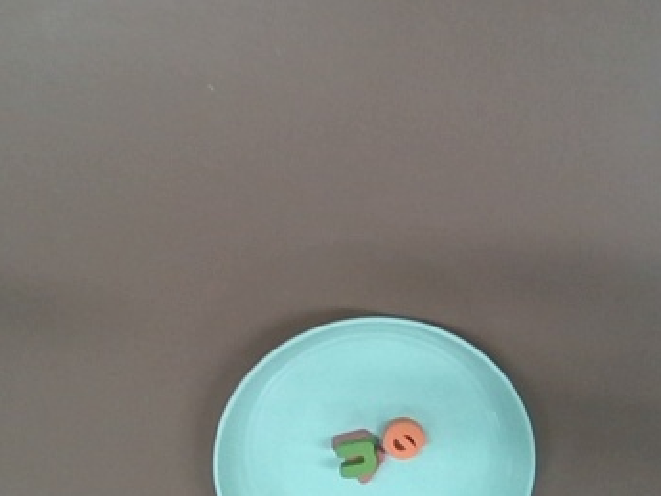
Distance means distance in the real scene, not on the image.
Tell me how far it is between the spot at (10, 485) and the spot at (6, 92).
It's about 257 mm.
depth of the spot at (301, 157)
Its depth is about 438 mm.
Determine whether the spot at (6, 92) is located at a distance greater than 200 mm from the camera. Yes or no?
Yes
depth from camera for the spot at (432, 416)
Somewhere near 466 mm.
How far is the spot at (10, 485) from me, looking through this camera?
Estimated at 491 mm.
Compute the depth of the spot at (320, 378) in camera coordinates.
Close to 461 mm.
